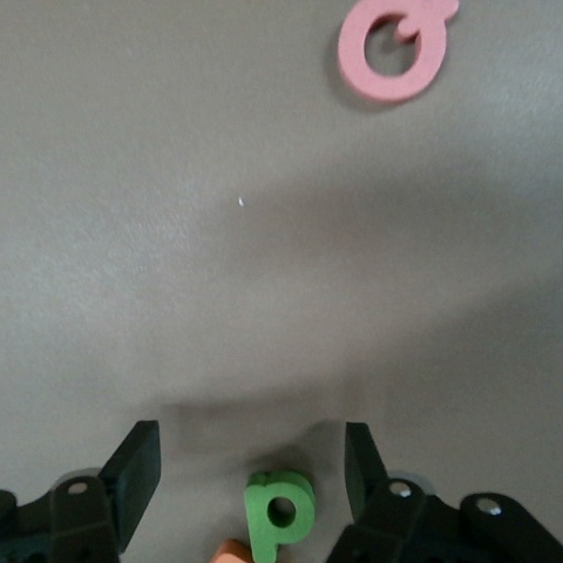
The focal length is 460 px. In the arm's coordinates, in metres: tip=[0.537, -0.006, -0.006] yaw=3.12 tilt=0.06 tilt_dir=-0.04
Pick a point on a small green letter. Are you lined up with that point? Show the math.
Small green letter: pixel (273, 527)
Spot straight below the gripper: (251, 455)
Gap right in the image ≈ 0.008 m
Gap up in the image ≈ -0.024 m
Image right, in the arm's axes = (cos(yaw), sin(yaw)) = (cos(3.12), sin(3.12)) = (-1.000, 0.022)
Image up, in the arm's axes = (-sin(yaw), cos(yaw)) = (-0.022, -1.000)
Move = gap right × image right + gap up × image up = 0.008 × (-1.000, 0.022) + (-0.024) × (-0.022, -1.000) = (-0.007, 0.024) m
Target = tip + move = (0.537, -0.006) + (-0.007, 0.024) = (0.530, 0.018) m
Distance to move = √((-0.007)² + 0.024²) = 0.025 m
Lined up (within 0.02 m)? 0.025 ≥ 0.02, so no
